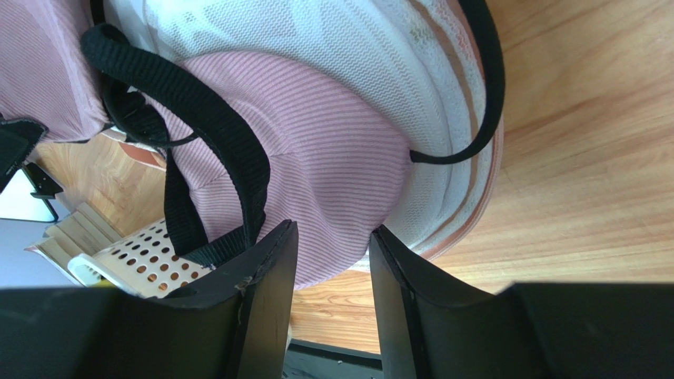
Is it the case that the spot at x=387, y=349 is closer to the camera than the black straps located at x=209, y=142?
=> yep
